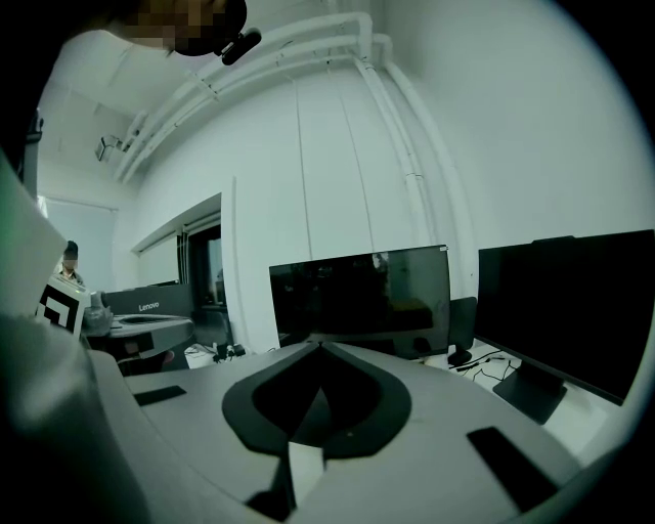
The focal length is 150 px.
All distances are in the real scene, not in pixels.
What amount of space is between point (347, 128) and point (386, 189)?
1.499 ft

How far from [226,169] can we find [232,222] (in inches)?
17.22

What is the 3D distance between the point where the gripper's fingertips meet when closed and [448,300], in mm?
503

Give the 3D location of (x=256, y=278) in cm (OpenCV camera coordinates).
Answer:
(-39.0, 8.3, 80.7)

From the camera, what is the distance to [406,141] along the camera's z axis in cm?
59.4

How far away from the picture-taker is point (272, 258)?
0.790 metres

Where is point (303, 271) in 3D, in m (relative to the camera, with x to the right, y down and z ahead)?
(-0.081, 0.027, 0.526)

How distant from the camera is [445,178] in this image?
584 mm

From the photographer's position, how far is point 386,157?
68.8 cm

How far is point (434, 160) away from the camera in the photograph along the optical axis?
2.046ft

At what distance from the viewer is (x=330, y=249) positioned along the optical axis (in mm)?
735

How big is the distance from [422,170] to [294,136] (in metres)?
0.759

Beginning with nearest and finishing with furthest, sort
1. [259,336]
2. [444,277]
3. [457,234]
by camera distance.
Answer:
[444,277] < [457,234] < [259,336]

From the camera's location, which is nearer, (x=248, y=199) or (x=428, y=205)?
(x=428, y=205)

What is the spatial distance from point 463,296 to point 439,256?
1.068ft

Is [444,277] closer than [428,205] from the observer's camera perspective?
Yes

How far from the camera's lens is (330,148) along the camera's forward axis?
2.428ft

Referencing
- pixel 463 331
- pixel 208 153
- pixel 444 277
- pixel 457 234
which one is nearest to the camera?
pixel 444 277

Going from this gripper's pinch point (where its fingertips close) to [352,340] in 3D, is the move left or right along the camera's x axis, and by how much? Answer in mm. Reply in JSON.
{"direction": "right", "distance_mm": 92}

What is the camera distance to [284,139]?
2.601 feet

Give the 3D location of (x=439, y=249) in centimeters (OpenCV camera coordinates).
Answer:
(35.3, -4.6, 42.3)

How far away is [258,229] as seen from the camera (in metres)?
0.809

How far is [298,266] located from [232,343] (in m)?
0.707

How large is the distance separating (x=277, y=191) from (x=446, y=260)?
2.770 ft

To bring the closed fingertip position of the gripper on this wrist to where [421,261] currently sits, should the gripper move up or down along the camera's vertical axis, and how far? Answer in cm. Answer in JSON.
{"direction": "up", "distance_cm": 6.0}

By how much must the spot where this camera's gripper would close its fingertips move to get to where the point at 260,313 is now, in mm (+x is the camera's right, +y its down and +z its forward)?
(-364, 225, 695)

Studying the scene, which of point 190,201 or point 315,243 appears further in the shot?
point 190,201
